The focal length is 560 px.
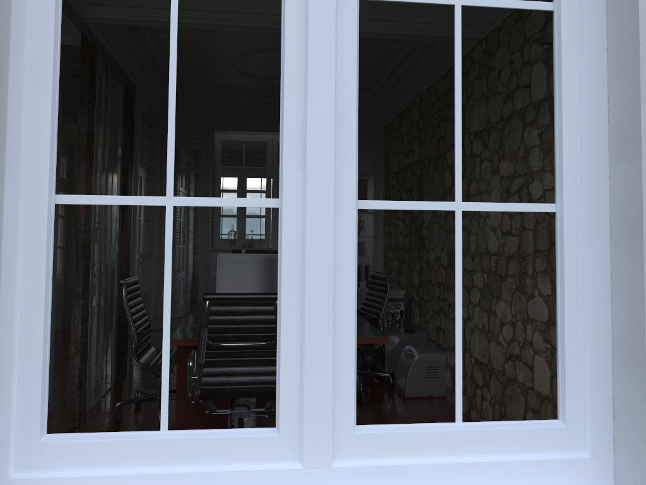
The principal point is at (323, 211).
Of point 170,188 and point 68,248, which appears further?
point 68,248

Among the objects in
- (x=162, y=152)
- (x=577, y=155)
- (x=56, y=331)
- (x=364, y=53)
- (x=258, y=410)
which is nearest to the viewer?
(x=577, y=155)

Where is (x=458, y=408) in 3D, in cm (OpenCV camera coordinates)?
(35, 51, 143)

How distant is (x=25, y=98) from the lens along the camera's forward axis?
1.31 metres

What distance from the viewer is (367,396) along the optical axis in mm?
4702

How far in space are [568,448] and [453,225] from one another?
324 cm

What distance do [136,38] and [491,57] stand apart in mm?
2896

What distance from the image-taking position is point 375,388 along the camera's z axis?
497cm

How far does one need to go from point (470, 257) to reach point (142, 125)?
376cm

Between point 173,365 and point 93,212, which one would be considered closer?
point 173,365

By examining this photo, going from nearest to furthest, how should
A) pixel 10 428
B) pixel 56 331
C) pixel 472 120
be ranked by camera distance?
pixel 10 428, pixel 472 120, pixel 56 331

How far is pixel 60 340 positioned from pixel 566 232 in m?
7.16

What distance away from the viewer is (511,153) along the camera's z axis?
140 inches

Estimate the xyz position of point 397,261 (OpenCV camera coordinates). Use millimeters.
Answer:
(858, 579, 6413)

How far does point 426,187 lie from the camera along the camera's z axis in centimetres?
535

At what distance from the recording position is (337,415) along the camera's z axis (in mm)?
1370

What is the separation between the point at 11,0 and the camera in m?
1.32

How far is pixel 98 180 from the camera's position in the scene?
12355 millimetres

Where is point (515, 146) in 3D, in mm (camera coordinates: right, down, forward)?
(1208, -407, 3500)

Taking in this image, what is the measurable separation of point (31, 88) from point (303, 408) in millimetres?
1000

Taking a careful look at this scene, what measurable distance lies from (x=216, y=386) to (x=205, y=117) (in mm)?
4436

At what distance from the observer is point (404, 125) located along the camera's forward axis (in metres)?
6.18

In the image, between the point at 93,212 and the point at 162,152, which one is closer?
the point at 93,212
